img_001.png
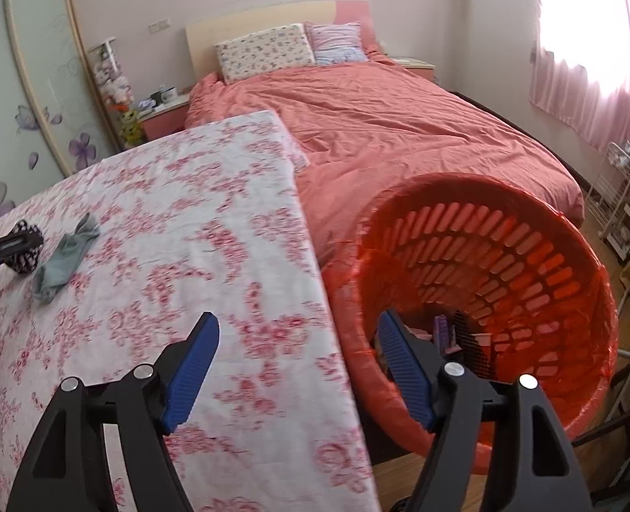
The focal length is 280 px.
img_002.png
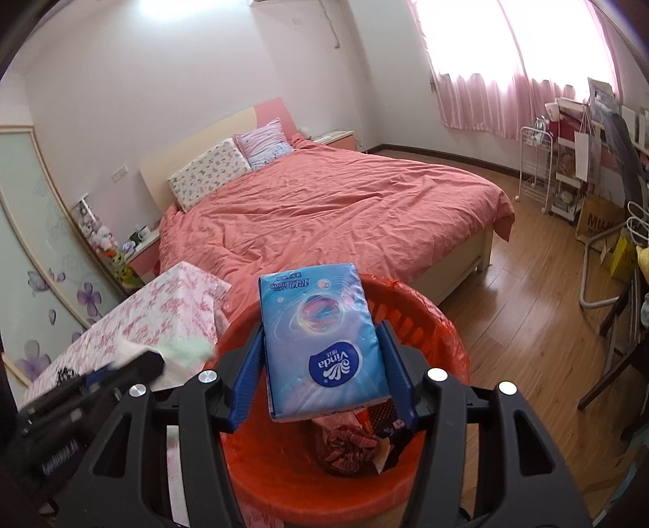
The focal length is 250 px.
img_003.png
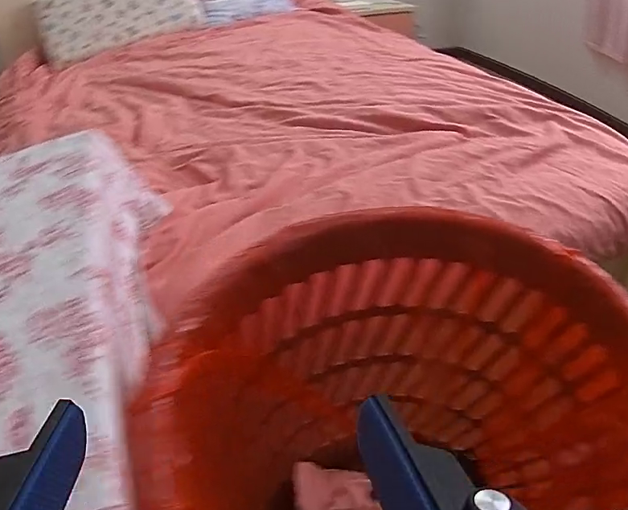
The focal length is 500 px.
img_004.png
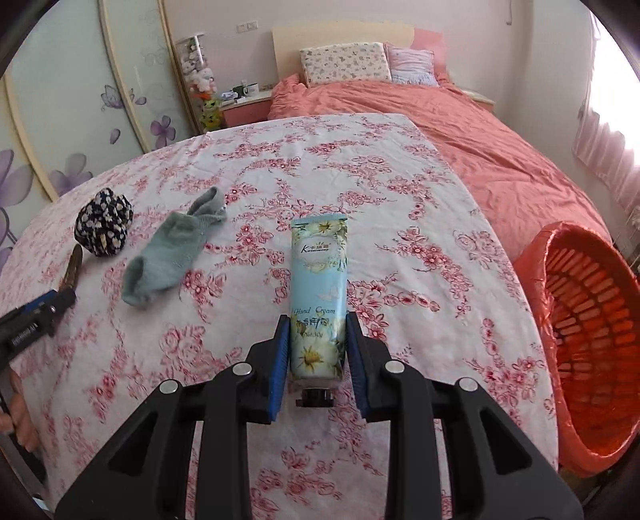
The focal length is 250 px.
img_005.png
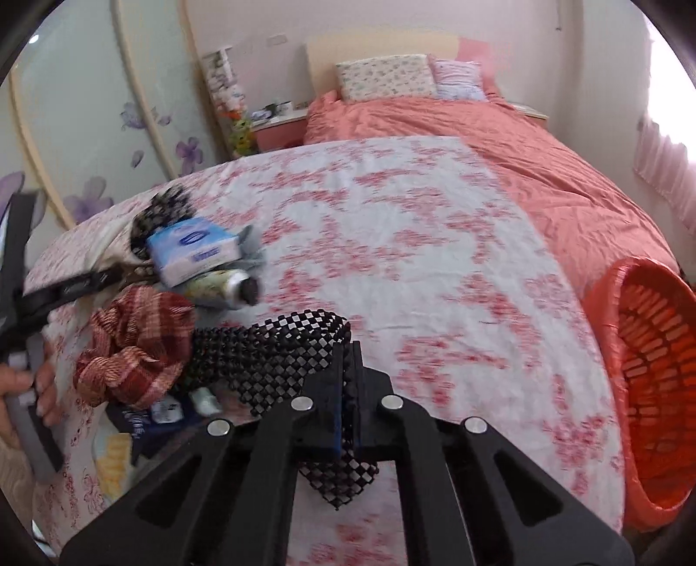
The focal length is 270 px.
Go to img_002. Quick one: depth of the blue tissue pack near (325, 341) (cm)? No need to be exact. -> 10 cm
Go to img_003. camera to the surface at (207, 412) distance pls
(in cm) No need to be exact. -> 25 cm
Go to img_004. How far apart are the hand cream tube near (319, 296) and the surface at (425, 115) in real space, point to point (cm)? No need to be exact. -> 130 cm
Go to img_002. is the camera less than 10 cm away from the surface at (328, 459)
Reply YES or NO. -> NO
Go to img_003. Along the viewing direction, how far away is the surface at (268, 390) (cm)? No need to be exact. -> 32 cm
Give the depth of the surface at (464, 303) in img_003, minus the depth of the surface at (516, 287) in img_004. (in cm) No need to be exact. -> 20 cm
